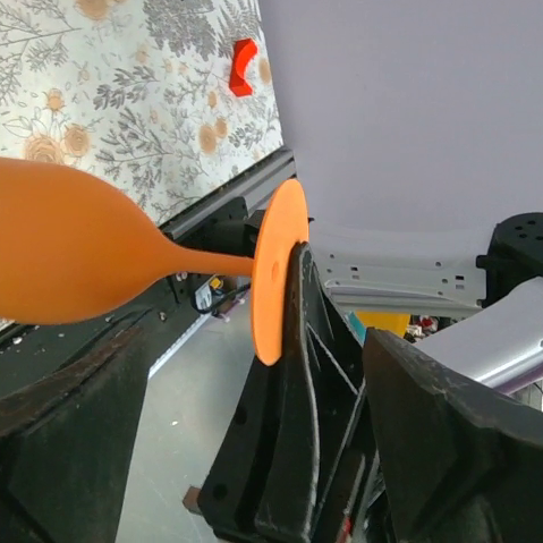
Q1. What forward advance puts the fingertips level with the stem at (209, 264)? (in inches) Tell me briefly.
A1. Approx. 2.2 inches.

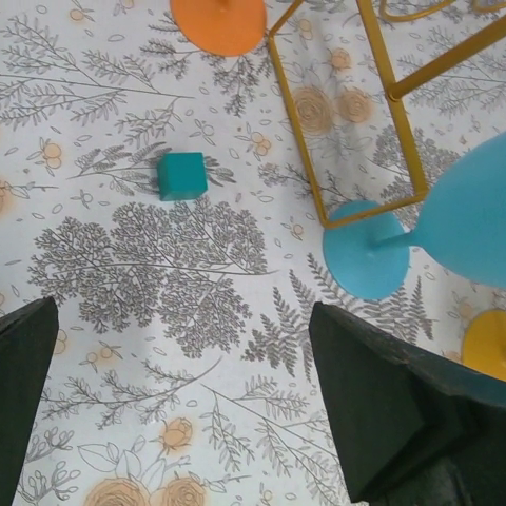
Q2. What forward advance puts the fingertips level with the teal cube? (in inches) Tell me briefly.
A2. Approx. 5.4 inches.

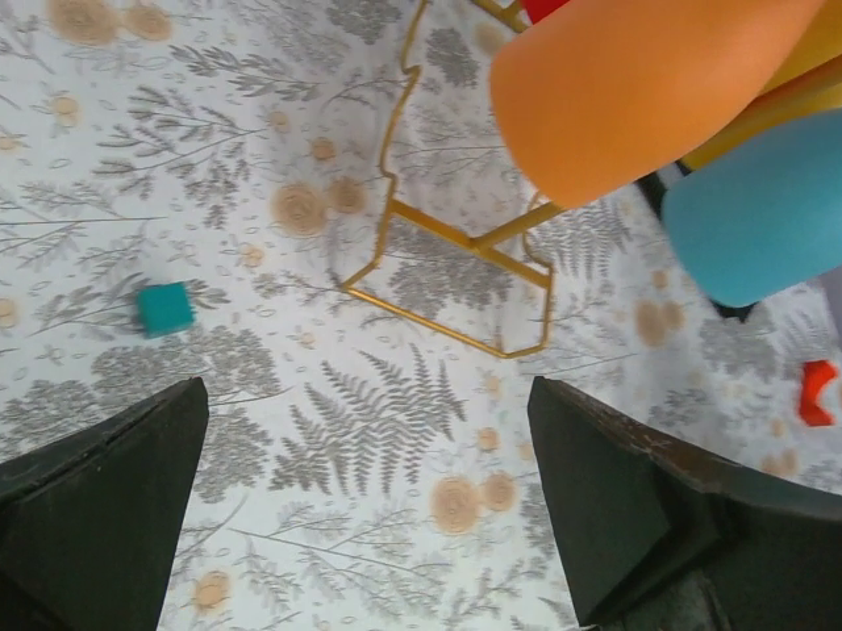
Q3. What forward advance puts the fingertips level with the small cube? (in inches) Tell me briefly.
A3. Approx. 5.0 inches.

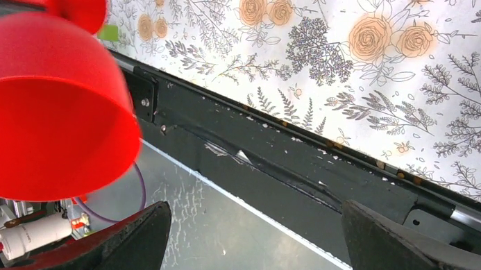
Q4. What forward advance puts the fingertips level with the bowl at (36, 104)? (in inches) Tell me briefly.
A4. Approx. 2.2 inches.

